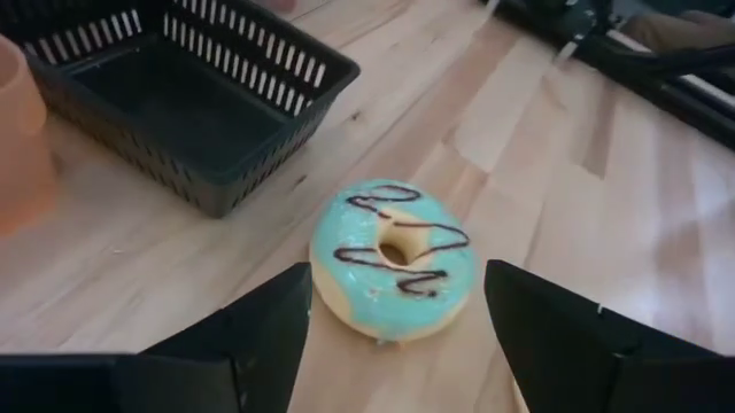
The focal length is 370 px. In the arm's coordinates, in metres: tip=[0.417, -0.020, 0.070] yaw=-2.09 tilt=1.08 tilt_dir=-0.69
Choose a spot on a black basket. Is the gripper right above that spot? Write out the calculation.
Black basket: pixel (190, 79)
Going straight down, the gripper lands at: (341, 356)
Error right in the picture ≈ -0.109 m
Error up in the picture ≈ 0.158 m
Picture right, in the arm's axes = (cos(yaw), sin(yaw)) = (cos(-2.09), sin(-2.09)) = (-0.496, -0.868)
Picture up, in the arm's axes = (-sin(yaw), cos(yaw)) = (0.868, -0.496)
Move = error right × picture right + error up × picture up = -0.109 × (-0.496, -0.868) + 0.158 × (0.868, -0.496) = (0.191, 0.016) m
Target = tip + move = (0.417, -0.020) + (0.191, 0.016) = (0.608, -0.004) m
Length of the move = √(0.191² + 0.016²) = 0.192 m
Lined up (within 0.02 m)? 0.192 ≥ 0.02, so no
